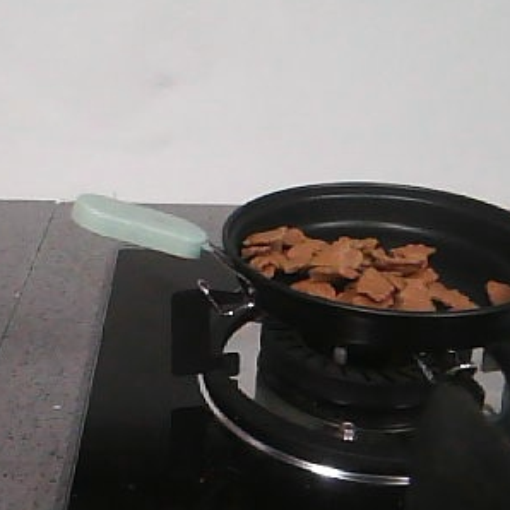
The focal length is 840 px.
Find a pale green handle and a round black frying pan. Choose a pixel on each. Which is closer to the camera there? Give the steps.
Pale green handle: at (141, 225), depth ≈ 37.8 cm
Round black frying pan: at (483, 242), depth ≈ 46.8 cm
Comparison: 37.8 < 46.8
Answer: pale green handle
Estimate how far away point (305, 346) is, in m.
0.437
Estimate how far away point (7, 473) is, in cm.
40.3
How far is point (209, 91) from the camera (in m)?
0.673
